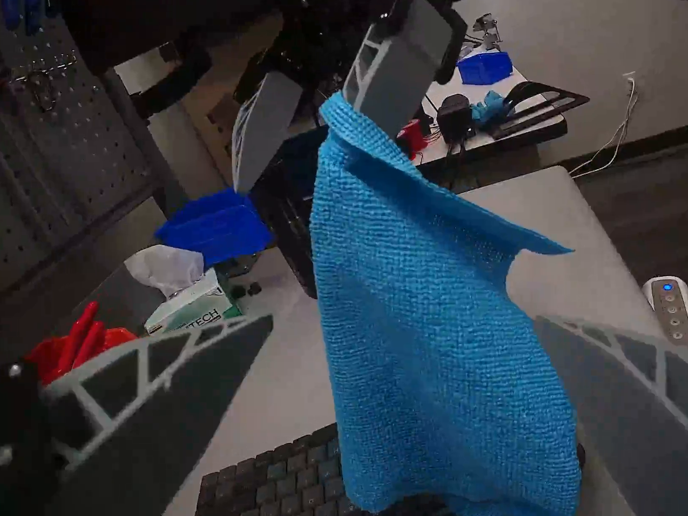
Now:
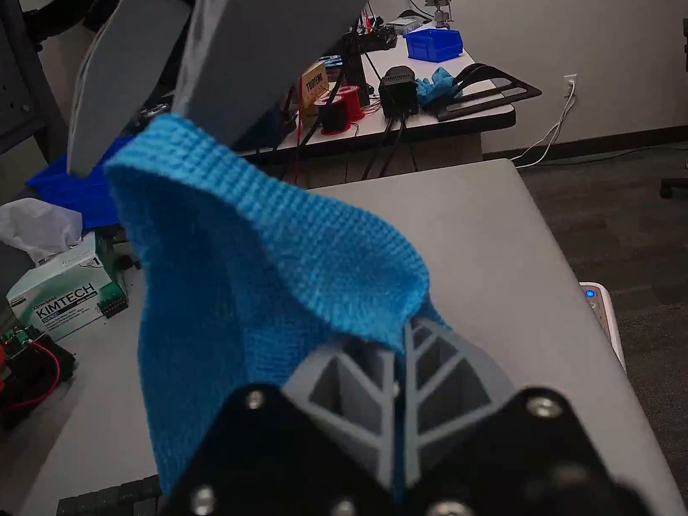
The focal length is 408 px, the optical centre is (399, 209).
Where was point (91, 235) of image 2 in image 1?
[211, 270]
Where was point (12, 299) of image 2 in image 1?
[149, 327]
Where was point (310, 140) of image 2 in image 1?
hidden
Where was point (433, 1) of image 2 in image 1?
[480, 25]
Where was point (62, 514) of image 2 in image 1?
[204, 487]
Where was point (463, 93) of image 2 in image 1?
[515, 111]
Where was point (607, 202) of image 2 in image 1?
[686, 196]
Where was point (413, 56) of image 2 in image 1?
[466, 82]
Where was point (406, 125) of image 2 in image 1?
[465, 148]
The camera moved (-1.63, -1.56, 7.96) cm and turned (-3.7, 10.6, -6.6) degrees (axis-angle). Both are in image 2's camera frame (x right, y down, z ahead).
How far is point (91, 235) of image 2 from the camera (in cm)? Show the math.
In image 1: (211, 270)
Lens distortion: too large to triangulate
Depth ≈ 46.7 cm
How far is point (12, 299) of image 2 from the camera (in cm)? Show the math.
In image 1: (149, 327)
Lens distortion: too large to triangulate
Depth ≈ 37.8 cm
